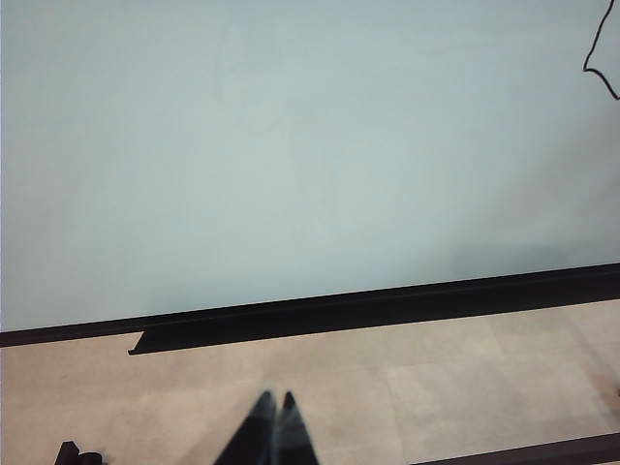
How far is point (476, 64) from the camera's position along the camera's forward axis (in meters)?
0.34

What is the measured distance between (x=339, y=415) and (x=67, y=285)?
11.04 inches

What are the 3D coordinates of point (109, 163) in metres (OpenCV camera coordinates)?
(-0.168, -0.057, 0.357)

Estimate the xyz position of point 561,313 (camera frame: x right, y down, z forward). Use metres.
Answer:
(0.225, 0.074, 0.409)

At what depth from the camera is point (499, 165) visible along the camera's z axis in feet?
1.25

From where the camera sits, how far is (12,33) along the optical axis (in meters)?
0.30

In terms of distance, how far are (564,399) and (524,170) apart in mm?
189

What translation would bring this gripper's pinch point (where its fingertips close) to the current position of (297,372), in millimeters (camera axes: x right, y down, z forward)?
(-8, 82, 287)

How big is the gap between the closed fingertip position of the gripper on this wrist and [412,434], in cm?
27.1

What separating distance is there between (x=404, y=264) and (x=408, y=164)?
0.11 metres

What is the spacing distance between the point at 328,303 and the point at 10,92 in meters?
0.32

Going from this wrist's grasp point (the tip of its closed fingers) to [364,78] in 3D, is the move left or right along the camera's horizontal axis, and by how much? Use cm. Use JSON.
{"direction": "right", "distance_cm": 4.5}

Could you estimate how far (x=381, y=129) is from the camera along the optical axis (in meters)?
0.36

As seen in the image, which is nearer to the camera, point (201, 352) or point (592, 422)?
point (592, 422)

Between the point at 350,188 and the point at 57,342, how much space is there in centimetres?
32.4

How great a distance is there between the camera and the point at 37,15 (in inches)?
11.83

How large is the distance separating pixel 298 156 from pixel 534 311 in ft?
0.86

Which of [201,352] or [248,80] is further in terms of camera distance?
[201,352]

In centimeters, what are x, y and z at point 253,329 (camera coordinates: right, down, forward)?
(-6.2, 9.3, 42.3)

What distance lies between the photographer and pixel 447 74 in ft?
1.11

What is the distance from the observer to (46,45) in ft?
1.02

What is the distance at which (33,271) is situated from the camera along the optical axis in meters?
0.41

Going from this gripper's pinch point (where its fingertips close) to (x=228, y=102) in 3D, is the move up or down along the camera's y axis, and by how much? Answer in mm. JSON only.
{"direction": "up", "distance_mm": 138}

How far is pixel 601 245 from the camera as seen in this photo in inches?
17.28
